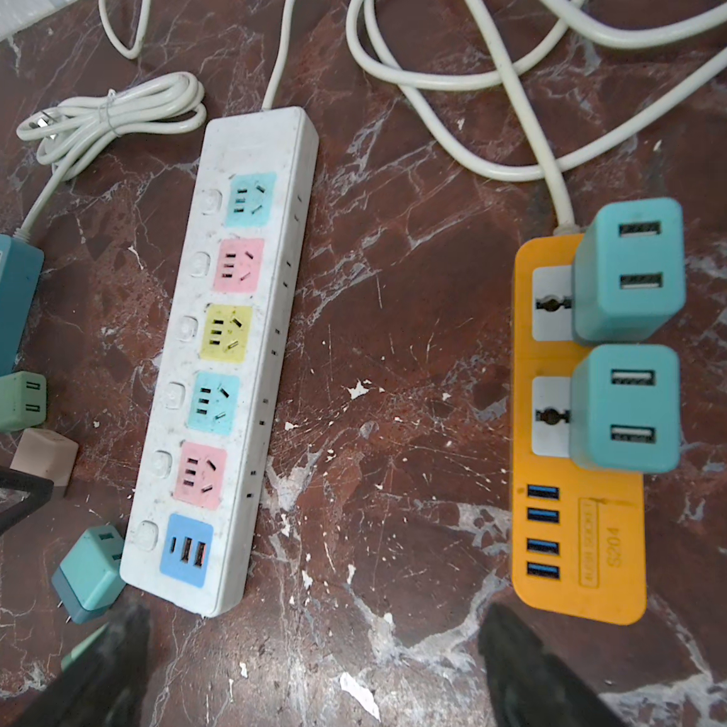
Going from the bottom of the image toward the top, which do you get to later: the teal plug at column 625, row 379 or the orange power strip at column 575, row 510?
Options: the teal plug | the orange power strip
the teal plug
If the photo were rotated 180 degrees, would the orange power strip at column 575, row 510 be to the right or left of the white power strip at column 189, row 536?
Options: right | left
left
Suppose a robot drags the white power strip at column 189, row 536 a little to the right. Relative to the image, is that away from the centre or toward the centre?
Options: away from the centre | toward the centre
toward the centre
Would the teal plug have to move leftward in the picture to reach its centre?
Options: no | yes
yes
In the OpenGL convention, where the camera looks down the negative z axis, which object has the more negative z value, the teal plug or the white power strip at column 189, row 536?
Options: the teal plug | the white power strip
the white power strip
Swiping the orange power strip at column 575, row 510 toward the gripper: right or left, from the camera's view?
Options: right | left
left
